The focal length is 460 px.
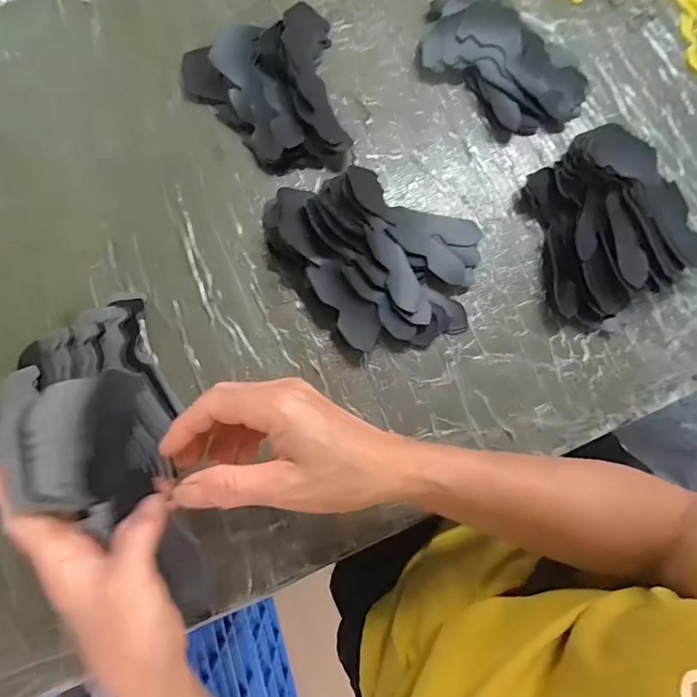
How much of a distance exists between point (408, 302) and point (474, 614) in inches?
9.29

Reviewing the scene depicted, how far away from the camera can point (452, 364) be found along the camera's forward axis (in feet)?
1.331

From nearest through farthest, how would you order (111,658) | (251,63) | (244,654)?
(111,658) < (251,63) < (244,654)

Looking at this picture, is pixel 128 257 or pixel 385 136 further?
pixel 385 136

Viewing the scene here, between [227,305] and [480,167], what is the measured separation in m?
0.276

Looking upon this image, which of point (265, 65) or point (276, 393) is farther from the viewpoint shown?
point (265, 65)

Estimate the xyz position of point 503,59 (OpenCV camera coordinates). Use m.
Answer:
(0.150, -0.281, 0.443)

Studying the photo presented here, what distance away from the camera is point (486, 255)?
42.9 cm

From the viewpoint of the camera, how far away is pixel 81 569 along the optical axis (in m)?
0.238

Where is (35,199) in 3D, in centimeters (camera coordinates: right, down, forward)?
(-28.6, -13.6, 40.8)

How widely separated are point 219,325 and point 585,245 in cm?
32.8

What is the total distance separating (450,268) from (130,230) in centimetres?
29.1

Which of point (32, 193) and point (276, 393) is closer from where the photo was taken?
point (276, 393)

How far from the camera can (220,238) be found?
415mm

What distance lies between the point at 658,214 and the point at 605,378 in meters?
0.150

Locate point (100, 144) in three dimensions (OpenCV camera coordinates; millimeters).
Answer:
(-236, -194, 425)

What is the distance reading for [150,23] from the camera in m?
0.449

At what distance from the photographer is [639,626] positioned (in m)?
0.222

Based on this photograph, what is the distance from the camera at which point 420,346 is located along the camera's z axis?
0.405 metres

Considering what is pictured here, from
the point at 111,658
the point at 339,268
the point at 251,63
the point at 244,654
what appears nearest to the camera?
the point at 111,658

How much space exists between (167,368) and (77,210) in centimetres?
17.2

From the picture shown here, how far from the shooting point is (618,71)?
1.551 ft

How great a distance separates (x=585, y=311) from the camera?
0.408 metres
